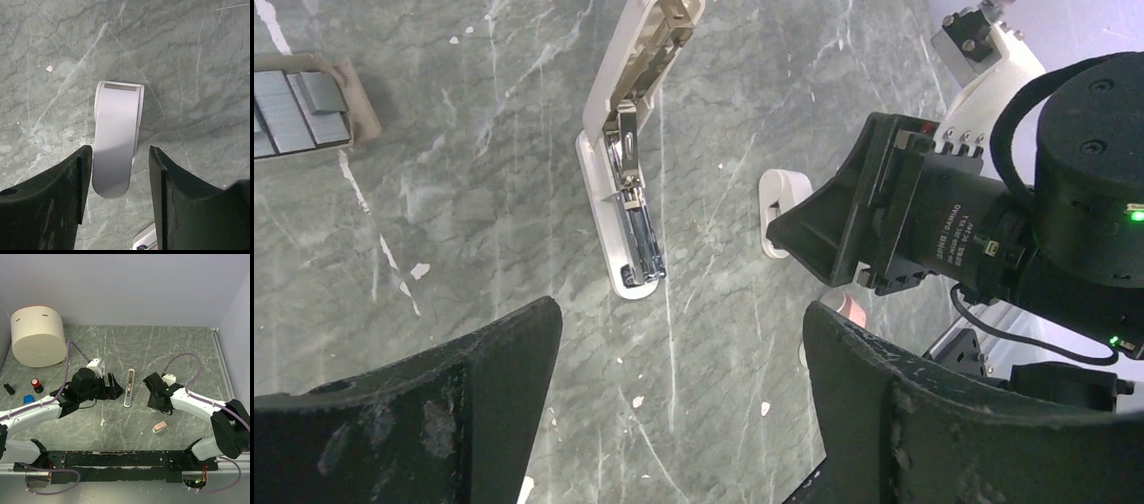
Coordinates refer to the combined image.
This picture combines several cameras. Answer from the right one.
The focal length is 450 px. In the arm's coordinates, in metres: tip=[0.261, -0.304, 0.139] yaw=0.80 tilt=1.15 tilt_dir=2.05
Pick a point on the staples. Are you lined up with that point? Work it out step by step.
Staples: pixel (296, 105)
Where the gripper would land if lowered straight down: (554, 314)
Gap right in the picture ~ -0.121 m
Gap up in the picture ~ 0.087 m
Picture right, in the arm's axes = (cos(yaw), sin(yaw)) = (cos(0.80), sin(0.80)) = (0.697, 0.717)
Picture up, in the arm's axes = (-sin(yaw), cos(yaw)) = (-0.717, 0.697)
Move = gap right * picture right + gap up * picture up = -0.121 * (0.697, 0.717) + 0.087 * (-0.717, 0.697) = (-0.147, -0.026) m
Target = tip + move = (0.261, -0.304) + (-0.147, -0.026) = (0.114, -0.330) m
Distance to move = sqrt((-0.147)**2 + (-0.026)**2) = 0.149 m
Lined up (within 0.02 m)? 0.149 >= 0.02, so no
